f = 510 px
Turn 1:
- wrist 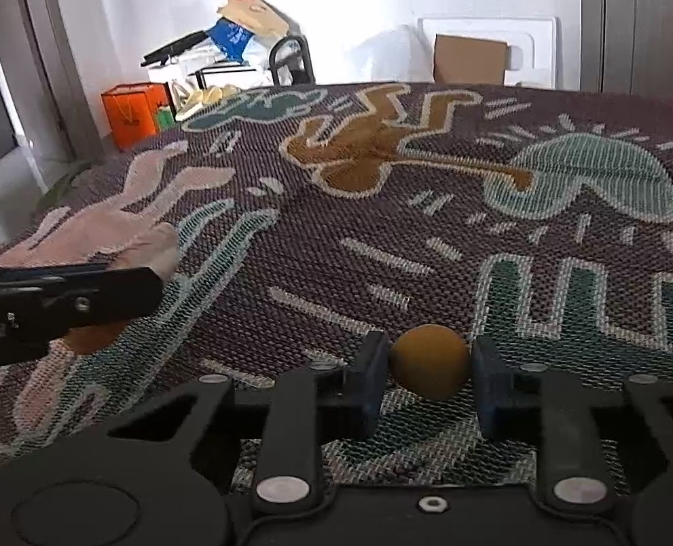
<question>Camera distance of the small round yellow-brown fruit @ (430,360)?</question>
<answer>about 129 millimetres</answer>
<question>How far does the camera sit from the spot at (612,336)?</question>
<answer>about 179 millimetres</answer>
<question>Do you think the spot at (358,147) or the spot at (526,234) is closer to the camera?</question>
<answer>the spot at (526,234)</answer>
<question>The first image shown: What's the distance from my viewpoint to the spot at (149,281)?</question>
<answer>about 181 millimetres</answer>
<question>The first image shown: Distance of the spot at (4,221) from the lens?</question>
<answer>about 2387 millimetres</answer>
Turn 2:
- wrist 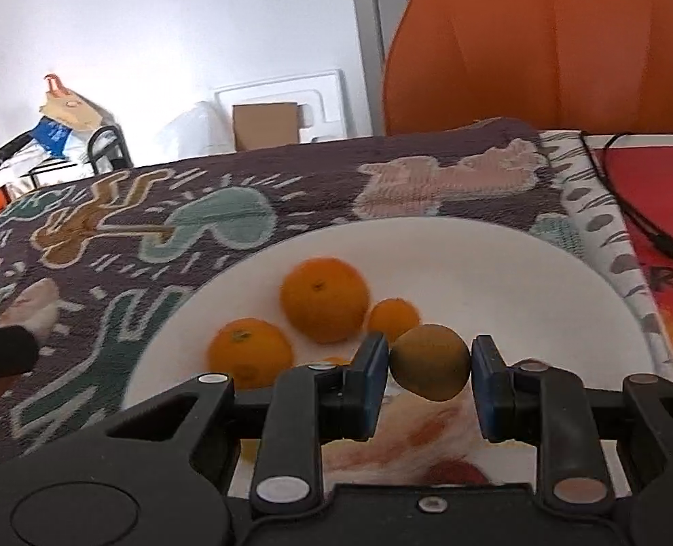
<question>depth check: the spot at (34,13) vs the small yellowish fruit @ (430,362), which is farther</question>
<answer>the spot at (34,13)</answer>
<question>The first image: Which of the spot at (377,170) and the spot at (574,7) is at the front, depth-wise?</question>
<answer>the spot at (377,170)</answer>
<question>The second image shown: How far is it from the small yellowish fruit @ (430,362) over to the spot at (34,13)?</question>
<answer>about 2262 millimetres</answer>
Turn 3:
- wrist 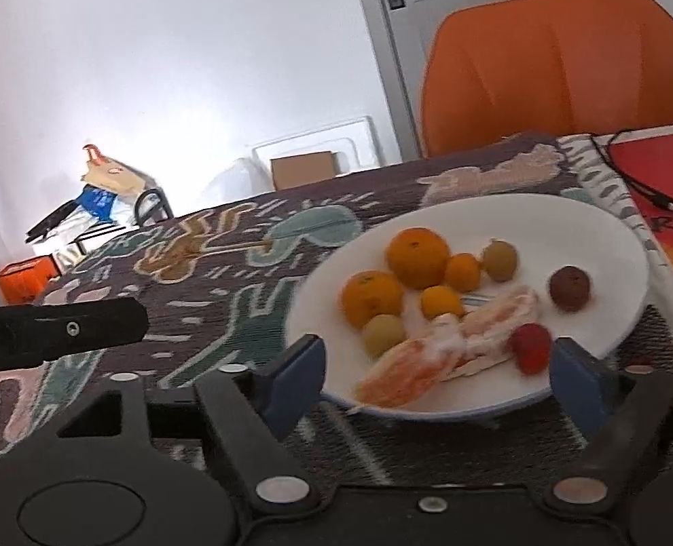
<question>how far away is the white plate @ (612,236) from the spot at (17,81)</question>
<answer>about 2533 millimetres</answer>
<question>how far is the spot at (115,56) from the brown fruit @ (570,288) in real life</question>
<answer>about 2063 millimetres</answer>
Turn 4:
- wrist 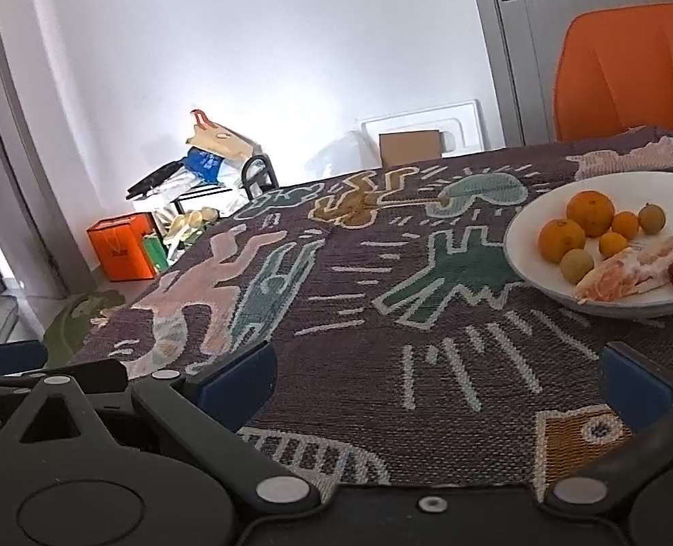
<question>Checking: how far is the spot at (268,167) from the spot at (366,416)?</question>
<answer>about 1970 millimetres</answer>
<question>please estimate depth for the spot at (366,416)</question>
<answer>about 327 millimetres</answer>
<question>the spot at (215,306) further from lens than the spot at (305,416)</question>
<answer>yep</answer>
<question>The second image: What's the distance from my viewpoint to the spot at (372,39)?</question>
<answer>about 1514 millimetres</answer>
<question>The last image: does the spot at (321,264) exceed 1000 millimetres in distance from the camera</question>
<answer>nope</answer>
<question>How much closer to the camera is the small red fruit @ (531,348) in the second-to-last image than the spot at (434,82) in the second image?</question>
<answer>384 millimetres</answer>
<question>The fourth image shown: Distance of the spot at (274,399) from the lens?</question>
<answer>about 373 millimetres</answer>
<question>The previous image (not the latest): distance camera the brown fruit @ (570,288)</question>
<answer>about 259 millimetres</answer>
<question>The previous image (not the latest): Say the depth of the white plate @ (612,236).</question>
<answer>about 267 millimetres</answer>
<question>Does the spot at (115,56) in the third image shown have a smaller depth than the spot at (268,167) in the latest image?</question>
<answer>yep</answer>
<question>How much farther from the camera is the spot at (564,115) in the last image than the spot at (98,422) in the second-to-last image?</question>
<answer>674 millimetres</answer>
